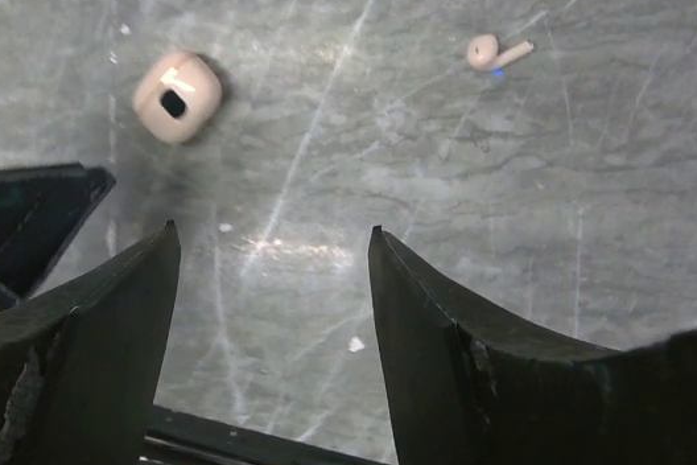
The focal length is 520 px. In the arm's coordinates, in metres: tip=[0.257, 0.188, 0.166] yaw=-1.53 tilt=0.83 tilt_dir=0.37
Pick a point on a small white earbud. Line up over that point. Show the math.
Small white earbud: pixel (483, 48)
Where the gripper would land: (374, 184)
Gap right in the picture ≈ 0.056 m
Gap up in the picture ≈ 0.072 m
Picture right, in the arm's axes = (cos(yaw), sin(yaw)) = (cos(-1.53), sin(-1.53)) = (0.041, -0.999)
Picture up, in the arm's axes = (-sin(yaw), cos(yaw)) = (0.999, 0.041)
Move = gap right × picture right + gap up × picture up = 0.056 × (0.041, -0.999) + 0.072 × (0.999, 0.041) = (0.074, -0.053) m
Target = tip + move = (0.257, 0.188) + (0.074, -0.053) = (0.331, 0.135) m
Length of the move = √(0.074² + (-0.053)²) = 0.091 m
Already lined up (within 0.02 m)? 0.091 ≥ 0.02, so no
